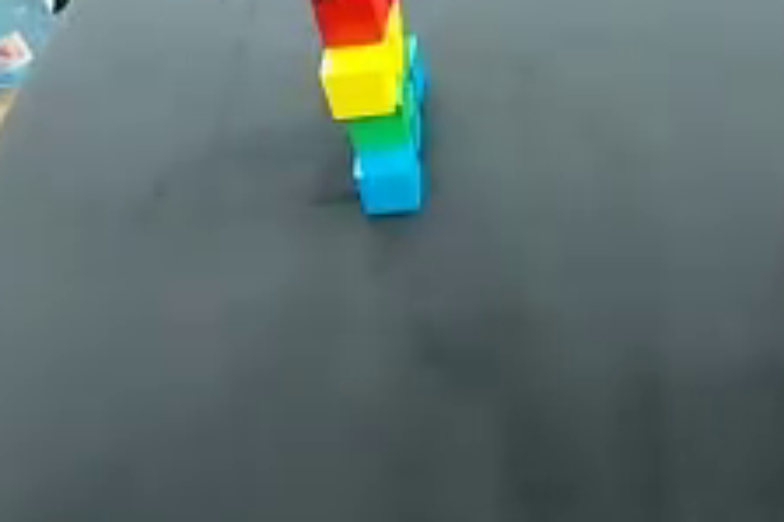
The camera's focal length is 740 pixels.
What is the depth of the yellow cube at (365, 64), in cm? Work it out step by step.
Actual size ≈ 4.3 cm
Endpoints: (319, 71), (405, 59)
Apparent size = sqrt((405 - 319)^2 + (71 - 59)^2) = 87 px
Depth = focal length * actual size / apparent size = 740 * 4.3 / 87 = 36.6 cm
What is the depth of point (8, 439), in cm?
35.9
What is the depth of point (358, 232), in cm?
39.7
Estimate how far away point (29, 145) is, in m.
0.51
